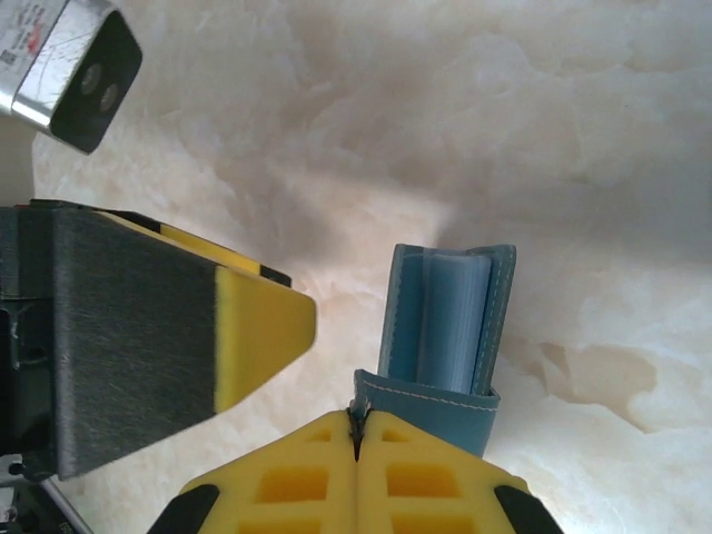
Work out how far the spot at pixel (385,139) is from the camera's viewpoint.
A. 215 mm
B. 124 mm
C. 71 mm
A
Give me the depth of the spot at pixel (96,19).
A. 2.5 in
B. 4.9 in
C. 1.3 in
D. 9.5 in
B
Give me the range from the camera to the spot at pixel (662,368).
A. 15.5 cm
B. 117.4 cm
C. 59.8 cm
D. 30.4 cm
A
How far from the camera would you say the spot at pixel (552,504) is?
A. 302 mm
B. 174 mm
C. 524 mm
B
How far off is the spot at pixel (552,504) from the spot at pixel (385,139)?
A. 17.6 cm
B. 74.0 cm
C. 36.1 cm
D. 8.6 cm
A
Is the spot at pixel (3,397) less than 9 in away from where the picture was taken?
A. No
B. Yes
B
